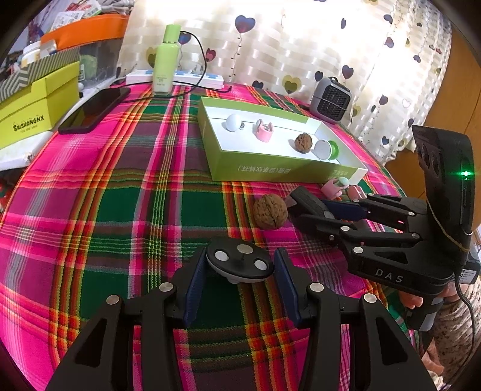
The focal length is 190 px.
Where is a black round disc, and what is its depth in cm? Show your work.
Pixel: (240, 259)
Edges: (205, 248), (271, 275)
Span in the image = sqrt((271 - 205)**2 + (275 - 248)**2) = 71 px
Physical span ~ 4.3 cm
Depth = focal length * physical span / span in the image = 190 * 4.3 / 71 = 11.5 cm
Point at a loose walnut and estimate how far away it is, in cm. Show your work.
Pixel: (268, 211)
Edges: (267, 194), (272, 230)
Span in the image = sqrt((272 - 267)**2 + (230 - 194)**2) = 36 px
Physical span ~ 3.0 cm
Depth = focal length * physical span / span in the image = 190 * 3.0 / 36 = 15.8 cm
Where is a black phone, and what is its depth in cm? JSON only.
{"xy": [93, 110], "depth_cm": 19.9}
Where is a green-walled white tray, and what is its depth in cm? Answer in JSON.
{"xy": [271, 171], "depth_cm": 18.6}
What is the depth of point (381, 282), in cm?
8.5
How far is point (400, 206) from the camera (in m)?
0.136
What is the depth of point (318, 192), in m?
0.216
